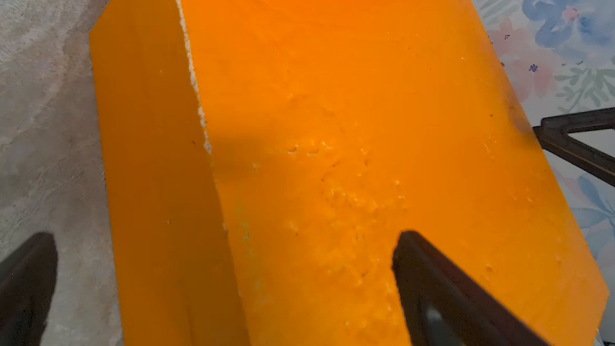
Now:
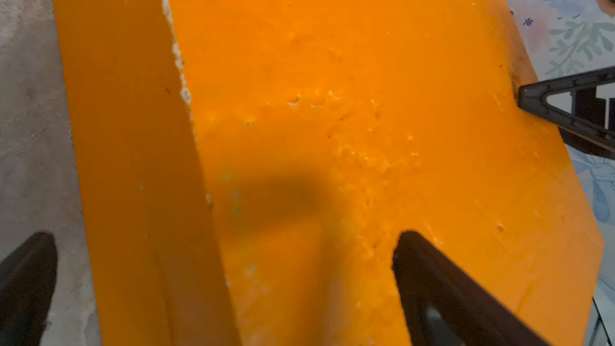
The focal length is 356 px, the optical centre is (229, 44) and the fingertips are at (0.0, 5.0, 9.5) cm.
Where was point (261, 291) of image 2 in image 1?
[266, 301]
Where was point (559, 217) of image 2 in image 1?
[555, 262]
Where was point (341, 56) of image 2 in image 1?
[333, 112]
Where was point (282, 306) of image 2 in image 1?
[284, 318]
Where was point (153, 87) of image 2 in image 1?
[181, 139]
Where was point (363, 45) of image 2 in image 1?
[354, 100]
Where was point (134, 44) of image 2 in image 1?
[167, 103]
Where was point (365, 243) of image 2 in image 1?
[354, 272]
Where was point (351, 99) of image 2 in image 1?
[342, 148]
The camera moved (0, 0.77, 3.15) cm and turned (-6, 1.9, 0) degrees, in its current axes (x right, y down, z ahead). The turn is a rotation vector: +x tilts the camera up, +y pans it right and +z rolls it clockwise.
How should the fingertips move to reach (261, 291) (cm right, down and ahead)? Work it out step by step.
Match in image 1: (266, 301)
Lens distortion: small, but non-square pixels can throw off triangulation
Estimated depth ~ 8.6 cm
Right of the camera ~ 0.8 cm
Down from the camera ~ 5.6 cm
From the fingertips = (right, down, depth) - fingertips = (0.8, 5.6, 8.6) - (0.0, 5.0, 9.5) = (0.8, 0.6, -0.9) cm
Between the fingers? yes
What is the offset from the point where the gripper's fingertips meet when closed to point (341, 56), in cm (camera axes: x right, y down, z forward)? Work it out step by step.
Match in image 1: (333, 112)
Lens distortion: small
Without the rotation = (333, 112) rotated by (6, -1.9, 0) degrees = (319, 74)
Parallax in x = 319 - 341 = -22 px
Pixels from centre = 319 - 229 = 90 px
Depth = (focal length * move right - pixels from centre * move ahead) / parallax = (356 * 0 - 90 * 3.15) / (-22) = (0 - 283.5) / (-22) = -283.5 / (-22) = 12.9 cm
Right of the camera = (x - centre x) * depth / focal length = (341 - 229) * 12.9 / 356 = 4.1 cm
Down from the camera = (y - centre y) * depth / focal length = (56 - 44) * 12.9 / 356 = 0.4 cm
From the fingertips = (right, down, depth) - fingertips = (4.1, 0.4, 12.9) - (0.0, 5.0, 9.5) = (4.1, -4.6, 3.4) cm
Between the fingers? no
